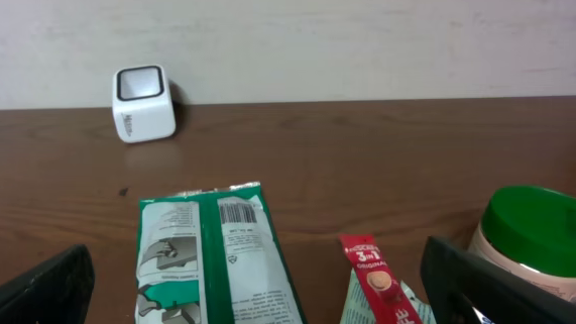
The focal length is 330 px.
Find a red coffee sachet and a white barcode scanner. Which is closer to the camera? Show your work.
Red coffee sachet: pixel (373, 283), depth ~ 24.0 cm
White barcode scanner: pixel (141, 103), depth ~ 48.6 cm
Depths: 24.0 < 48.6
Answer: red coffee sachet
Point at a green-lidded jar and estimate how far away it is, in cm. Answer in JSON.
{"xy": [531, 237], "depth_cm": 20.6}
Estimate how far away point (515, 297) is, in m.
0.062
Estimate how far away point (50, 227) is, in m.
0.360
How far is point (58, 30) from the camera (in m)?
0.577
